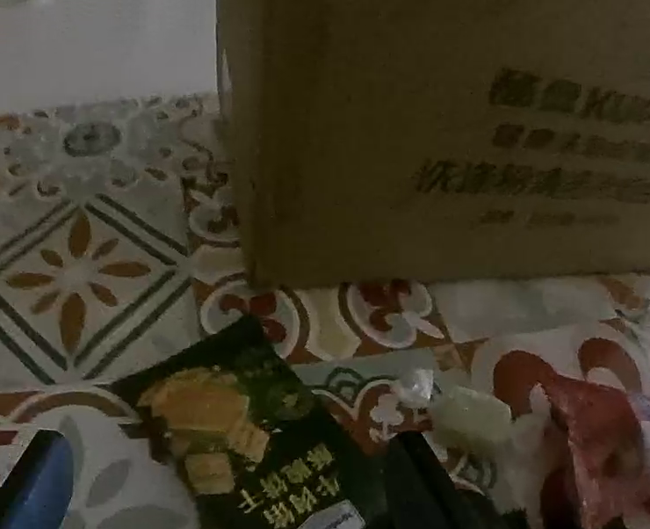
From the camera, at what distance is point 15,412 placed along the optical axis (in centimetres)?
14.8

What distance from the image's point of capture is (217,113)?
287 millimetres

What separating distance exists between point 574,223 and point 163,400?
0.549ft

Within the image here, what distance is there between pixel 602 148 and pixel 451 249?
69 millimetres

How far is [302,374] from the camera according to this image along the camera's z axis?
0.177 m

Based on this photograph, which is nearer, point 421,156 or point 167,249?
point 421,156

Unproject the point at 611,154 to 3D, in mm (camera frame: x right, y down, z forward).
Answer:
(107, -41, 177)

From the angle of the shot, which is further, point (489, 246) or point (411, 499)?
point (489, 246)

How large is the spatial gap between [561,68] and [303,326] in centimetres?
12.3

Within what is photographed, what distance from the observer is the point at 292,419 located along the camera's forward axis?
151 mm

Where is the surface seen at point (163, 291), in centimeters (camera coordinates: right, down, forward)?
(-6.0, 1.0, 19.4)

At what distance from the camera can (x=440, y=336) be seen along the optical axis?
0.198 metres

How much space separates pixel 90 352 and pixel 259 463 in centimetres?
7.3

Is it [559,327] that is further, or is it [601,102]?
[559,327]

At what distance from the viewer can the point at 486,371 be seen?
190mm

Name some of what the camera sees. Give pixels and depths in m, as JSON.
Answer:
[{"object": "green snack pack", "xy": [261, 458], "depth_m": 0.141}]

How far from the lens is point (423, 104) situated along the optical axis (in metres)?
0.148

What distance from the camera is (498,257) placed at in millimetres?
209
